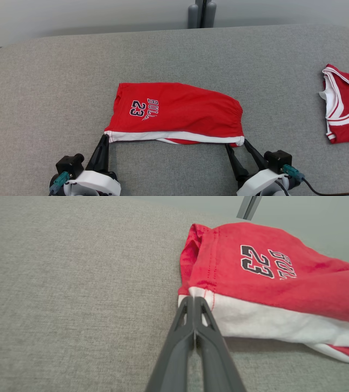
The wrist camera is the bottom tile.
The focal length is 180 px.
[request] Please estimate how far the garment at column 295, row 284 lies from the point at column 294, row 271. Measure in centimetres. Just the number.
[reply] 5.5
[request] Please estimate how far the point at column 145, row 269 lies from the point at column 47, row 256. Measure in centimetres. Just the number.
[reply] 8.6
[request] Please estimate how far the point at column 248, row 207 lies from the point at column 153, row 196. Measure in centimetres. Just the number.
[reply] 33.2
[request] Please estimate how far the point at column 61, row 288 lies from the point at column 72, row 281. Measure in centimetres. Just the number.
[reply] 1.0
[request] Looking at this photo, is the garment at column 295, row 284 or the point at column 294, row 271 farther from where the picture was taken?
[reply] point at column 294, row 271
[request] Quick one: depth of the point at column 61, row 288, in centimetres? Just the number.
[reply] 15.3
